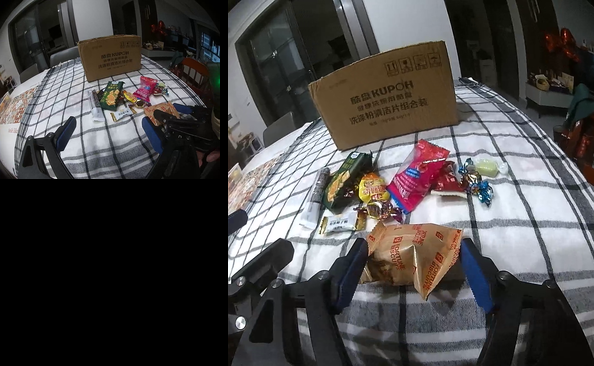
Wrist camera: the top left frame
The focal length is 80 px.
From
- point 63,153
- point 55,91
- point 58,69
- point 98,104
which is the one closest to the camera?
point 63,153

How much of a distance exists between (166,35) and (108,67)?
8.858 feet

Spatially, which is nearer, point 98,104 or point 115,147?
point 115,147

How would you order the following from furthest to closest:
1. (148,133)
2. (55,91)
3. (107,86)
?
(55,91) > (107,86) > (148,133)

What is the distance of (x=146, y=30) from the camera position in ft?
5.86

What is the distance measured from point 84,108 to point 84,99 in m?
0.04

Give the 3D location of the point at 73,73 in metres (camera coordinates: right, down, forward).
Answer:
(-0.192, -0.112, 0.420)

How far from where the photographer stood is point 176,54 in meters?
0.37

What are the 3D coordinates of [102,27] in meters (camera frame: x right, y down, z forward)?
(-0.107, -1.090, 1.090)

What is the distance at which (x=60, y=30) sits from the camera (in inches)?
88.48

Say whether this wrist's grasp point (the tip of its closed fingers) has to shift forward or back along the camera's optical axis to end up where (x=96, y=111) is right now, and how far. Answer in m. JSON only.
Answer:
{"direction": "forward", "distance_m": 0.067}

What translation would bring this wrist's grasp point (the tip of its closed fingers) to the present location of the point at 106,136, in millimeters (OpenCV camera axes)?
(-4, 54, 30)

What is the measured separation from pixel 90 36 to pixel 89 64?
1.24 meters

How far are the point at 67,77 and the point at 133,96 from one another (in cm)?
34.1

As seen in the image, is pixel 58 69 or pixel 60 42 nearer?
pixel 58 69

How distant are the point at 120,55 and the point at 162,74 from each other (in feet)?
0.66

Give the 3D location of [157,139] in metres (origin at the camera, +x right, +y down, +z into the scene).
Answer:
(0.048, 0.045, 0.065)

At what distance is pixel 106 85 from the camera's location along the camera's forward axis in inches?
11.68

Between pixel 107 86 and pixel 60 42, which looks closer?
pixel 107 86

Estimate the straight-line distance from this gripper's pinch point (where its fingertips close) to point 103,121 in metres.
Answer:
0.07

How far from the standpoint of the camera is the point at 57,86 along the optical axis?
33.8 cm

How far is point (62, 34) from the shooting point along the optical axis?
114.8cm

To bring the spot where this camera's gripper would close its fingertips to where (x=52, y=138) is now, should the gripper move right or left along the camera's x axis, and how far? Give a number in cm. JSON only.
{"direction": "left", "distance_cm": 5.6}

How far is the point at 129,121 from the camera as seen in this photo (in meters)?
0.18

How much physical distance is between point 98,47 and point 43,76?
0.54 metres

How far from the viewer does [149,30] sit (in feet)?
5.89

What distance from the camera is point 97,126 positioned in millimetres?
181
